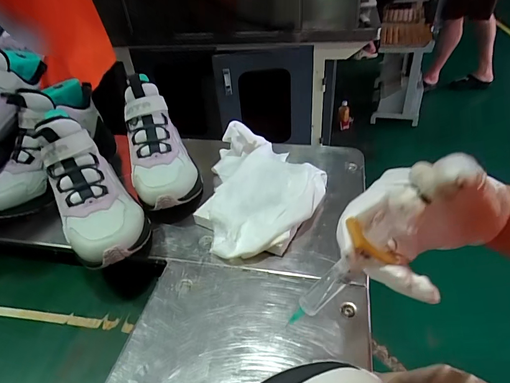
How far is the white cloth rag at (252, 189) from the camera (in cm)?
49.8
